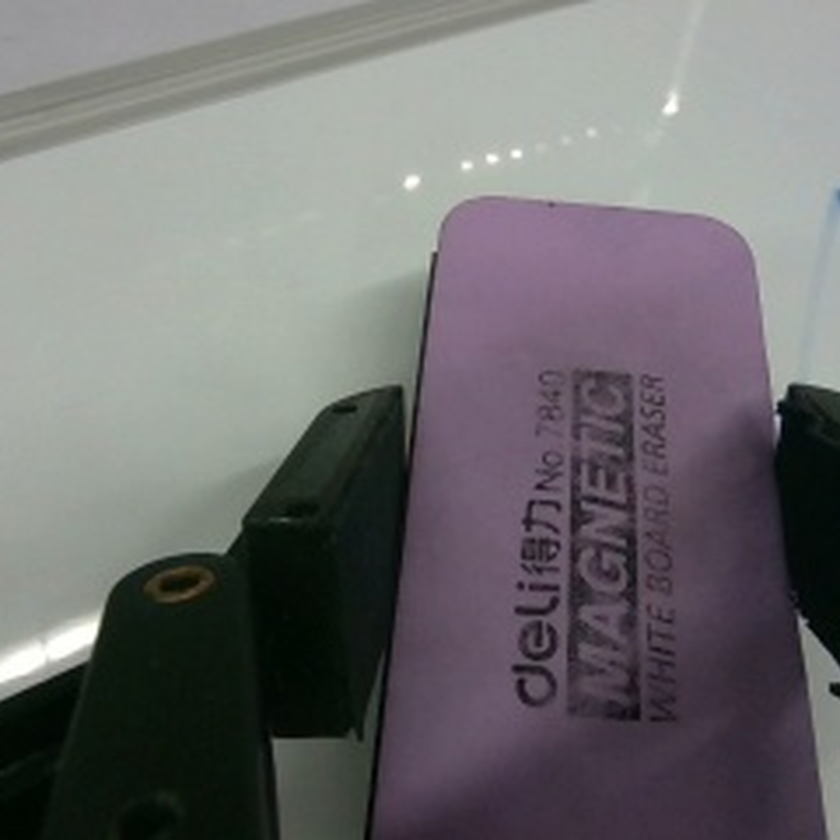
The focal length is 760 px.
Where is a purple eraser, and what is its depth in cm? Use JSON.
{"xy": [596, 708], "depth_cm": 7.7}
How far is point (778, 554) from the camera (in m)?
0.086
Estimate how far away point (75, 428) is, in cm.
12.8
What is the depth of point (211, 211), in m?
0.151
